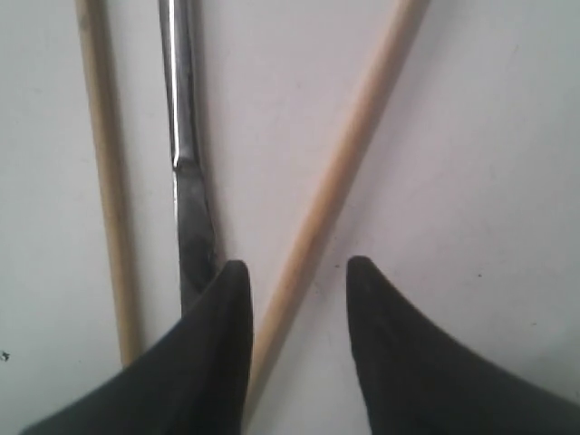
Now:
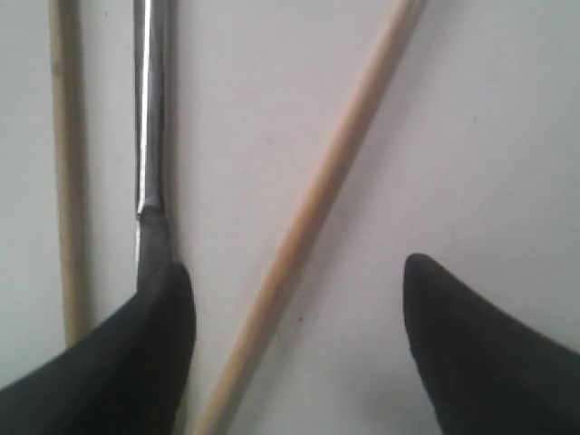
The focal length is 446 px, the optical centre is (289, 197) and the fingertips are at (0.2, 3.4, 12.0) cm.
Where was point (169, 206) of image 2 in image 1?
[203, 156]
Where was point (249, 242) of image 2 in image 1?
[284, 192]
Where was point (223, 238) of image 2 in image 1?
[258, 190]
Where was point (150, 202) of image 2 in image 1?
[185, 154]
